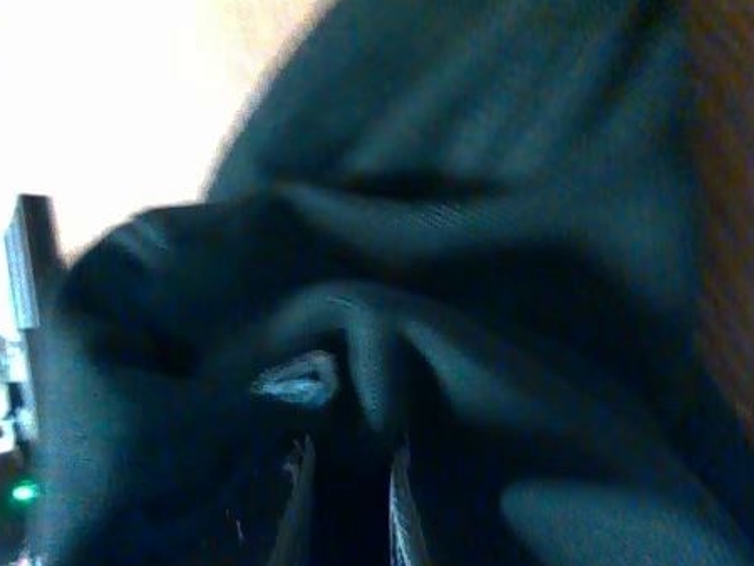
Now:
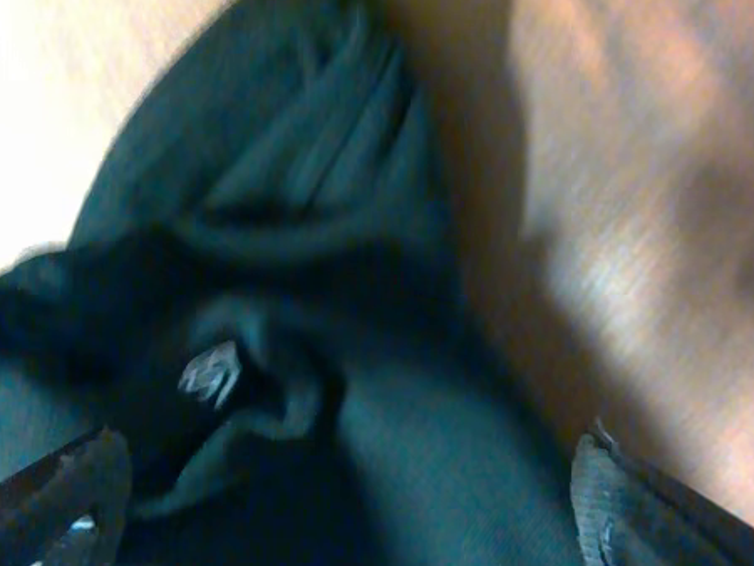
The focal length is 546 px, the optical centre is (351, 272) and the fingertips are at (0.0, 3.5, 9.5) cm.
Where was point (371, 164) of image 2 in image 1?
[577, 122]
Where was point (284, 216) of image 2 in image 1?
[438, 191]
